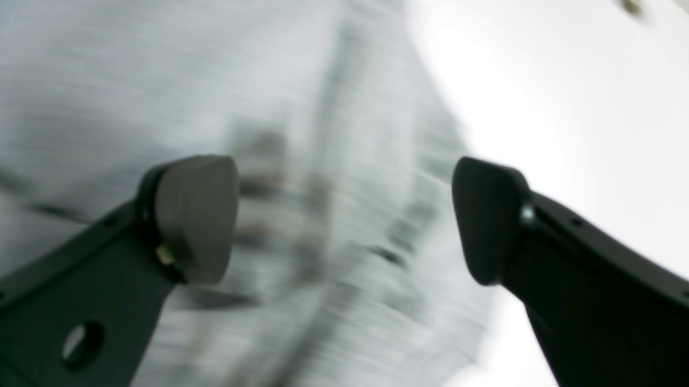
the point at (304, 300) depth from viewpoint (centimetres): 21.2
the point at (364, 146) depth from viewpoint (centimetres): 24.2
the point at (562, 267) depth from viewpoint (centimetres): 6.1
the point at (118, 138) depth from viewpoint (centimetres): 21.2
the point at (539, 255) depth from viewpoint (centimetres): 6.6
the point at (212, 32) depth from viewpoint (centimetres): 23.8
